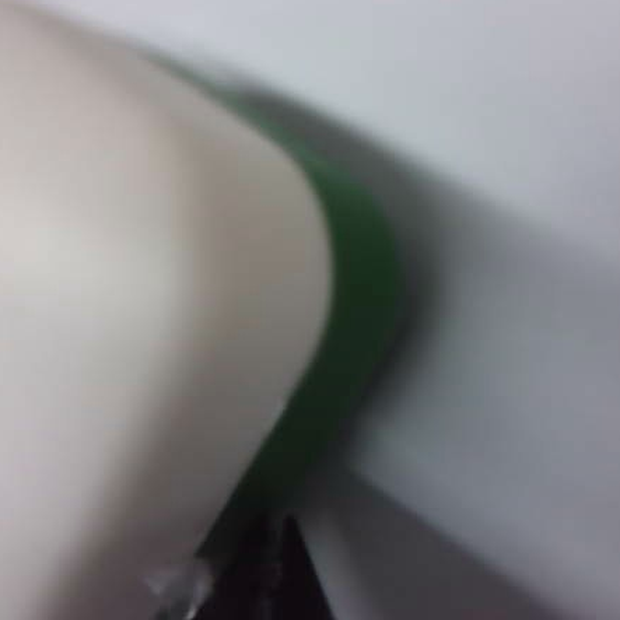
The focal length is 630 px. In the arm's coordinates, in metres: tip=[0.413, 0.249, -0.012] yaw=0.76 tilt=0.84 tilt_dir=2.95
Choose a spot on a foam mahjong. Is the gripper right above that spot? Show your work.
Foam mahjong: at (90, 312)
Spot straight below the gripper: (276, 529)
Gap right in the picture ≈ -0.002 m
Gap up in the picture ≈ 0.031 m
Picture right, in the arm's axes = (cos(yaw), sin(yaw)) = (cos(0.76), sin(0.76)) = (0.725, 0.689)
Picture up, in the arm's axes = (-sin(yaw), cos(yaw)) = (-0.689, 0.725)
Move = gap right · picture right + gap up · picture up = -0.002 · (0.725, 0.689) + 0.031 · (-0.689, 0.725) = (-0.023, 0.021) m
Target = tip + move = (0.413, 0.249) + (-0.023, 0.021) = (0.390, 0.270) m
Length of the move = √((-0.023)² + 0.021²) = 0.031 m
Lined up (within 0.02 m)? 0.031 ≥ 0.02, so no
